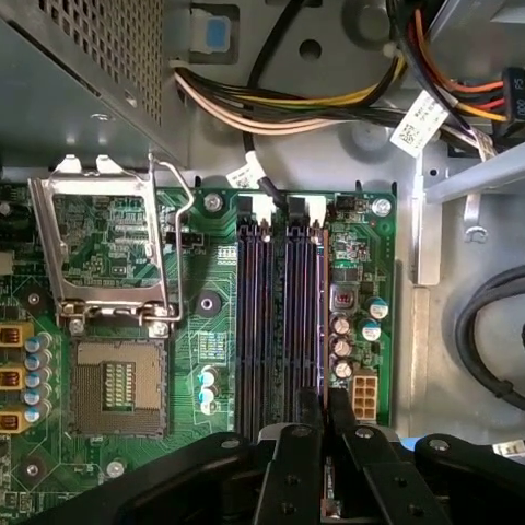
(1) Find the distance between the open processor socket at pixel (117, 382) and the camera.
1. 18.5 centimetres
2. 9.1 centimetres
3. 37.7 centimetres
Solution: 1
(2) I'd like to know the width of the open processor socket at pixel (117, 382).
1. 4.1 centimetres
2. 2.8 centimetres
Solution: 1
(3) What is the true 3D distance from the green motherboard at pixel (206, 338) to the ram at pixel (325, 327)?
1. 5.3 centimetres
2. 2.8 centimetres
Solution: 1
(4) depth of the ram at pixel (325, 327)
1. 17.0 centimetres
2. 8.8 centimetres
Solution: 1
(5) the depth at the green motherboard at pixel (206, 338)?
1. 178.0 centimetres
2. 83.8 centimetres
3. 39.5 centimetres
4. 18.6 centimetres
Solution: 4
